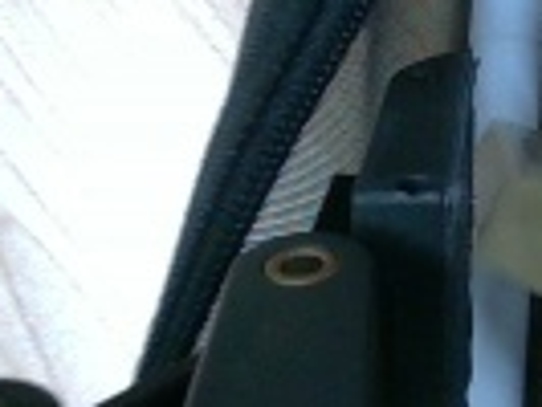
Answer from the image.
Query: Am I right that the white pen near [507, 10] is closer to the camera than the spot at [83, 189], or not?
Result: Yes
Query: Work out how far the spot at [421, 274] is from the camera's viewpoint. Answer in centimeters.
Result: Roughly 7.4 cm
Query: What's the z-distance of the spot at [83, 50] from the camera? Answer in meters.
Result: Roughly 0.175 m
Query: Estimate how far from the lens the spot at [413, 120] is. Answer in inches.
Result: Roughly 3.4 in
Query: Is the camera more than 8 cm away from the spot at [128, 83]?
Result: Yes
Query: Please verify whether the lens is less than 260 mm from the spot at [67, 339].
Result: Yes
